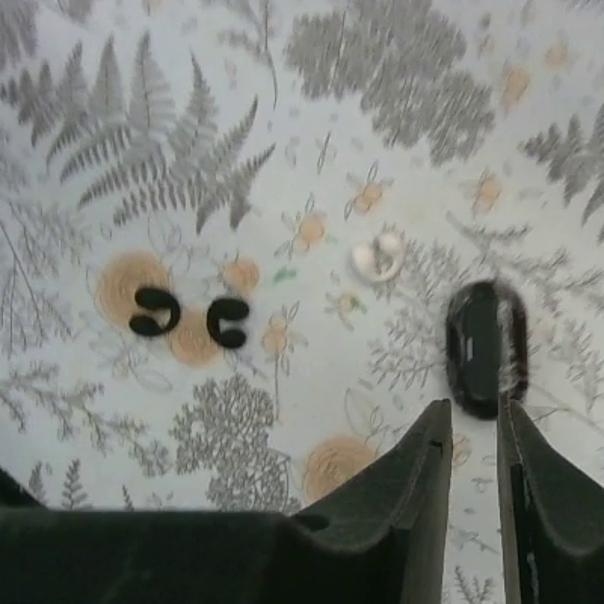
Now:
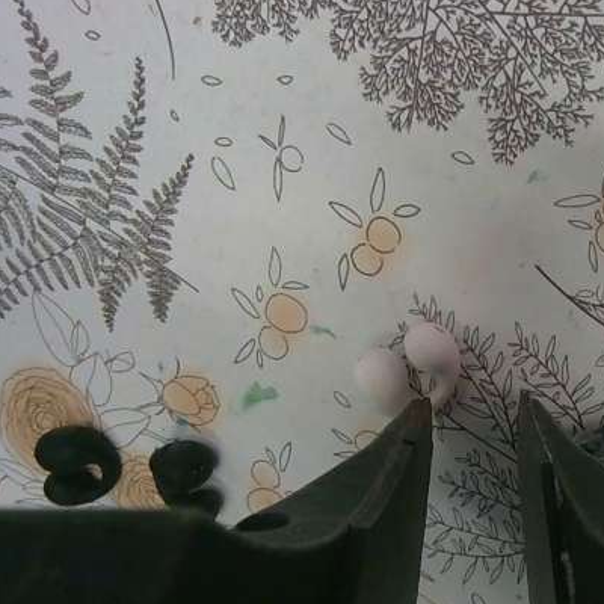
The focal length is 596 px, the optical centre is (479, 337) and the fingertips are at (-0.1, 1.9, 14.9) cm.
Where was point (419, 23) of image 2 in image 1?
[405, 100]
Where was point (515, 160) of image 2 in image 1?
[441, 165]
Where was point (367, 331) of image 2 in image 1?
[356, 240]
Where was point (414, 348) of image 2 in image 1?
[380, 250]
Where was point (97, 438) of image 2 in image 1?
[168, 298]
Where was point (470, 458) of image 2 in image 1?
[403, 311]
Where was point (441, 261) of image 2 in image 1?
[400, 208]
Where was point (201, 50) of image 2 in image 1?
[292, 98]
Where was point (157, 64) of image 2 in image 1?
[266, 100]
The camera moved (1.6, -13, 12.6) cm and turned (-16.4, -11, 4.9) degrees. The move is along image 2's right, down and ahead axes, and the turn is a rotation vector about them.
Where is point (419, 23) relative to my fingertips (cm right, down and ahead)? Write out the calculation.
Match in image 1: (405, 100)
Lens distortion: small
Without the rotation = (405, 100) rotated by (16.4, 11, -4.9) degrees = (486, -123)
Parallax in y = -123 − 23 = -146 px
Pixels from centre = -123 − 337 = -460 px
Depth = (focal length × move down − pixels from centre × move ahead) ÷ parallax = (596 × (-13) − (-460) × 12.6) ÷ (-146) = (-7748 − (-5796)) ÷ (-146) = -1952 ÷ (-146) = 13.4 cm
Right of the camera = (x − centre x) × depth ÷ focal length = (419 − 479) × 13.4 ÷ 596 = -1.3 cm
Down from the camera = (y − centre y) × depth ÷ focal length = (23 − 337) × 13.4 ÷ 596 = -7.1 cm
From the fingertips = (right, down, depth) − fingertips = (-1.3, -7.1, 13.4) − (-0.1, 1.9, 14.9) = (-1.2, -9.0, -1.5) cm
Between the fingers? no
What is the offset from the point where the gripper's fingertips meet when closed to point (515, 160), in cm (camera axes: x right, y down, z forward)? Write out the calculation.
Match in image 1: (441, 165)
Lens distortion: small
Without the rotation = (441, 165) rotated by (16.4, 11, -4.9) degrees = (534, -45)
Parallax in y = -45 − 160 = -205 px
Pixels from centre = -45 − 337 = -382 px
Depth = (focal length × move down − pixels from centre × move ahead) ÷ parallax = (596 × (-13) − (-382) × 12.6) ÷ (-205) = (-7748 − (-4813.2)) ÷ (-205) = -2934.8 ÷ (-205) = 14.3 cm
Right of the camera = (x − centre x) × depth ÷ focal length = (515 − 479) × 14.3 ÷ 596 = 0.9 cm
Down from the camera = (y − centre y) × depth ÷ focal length = (160 − 337) × 14.3 ÷ 596 = -4.2 cm
From the fingertips = (right, down, depth) − fingertips = (0.9, -4.2, 14.3) − (-0.1, 1.9, 14.9) = (1.0, -6.1, -0.6) cm
Between the fingers? no
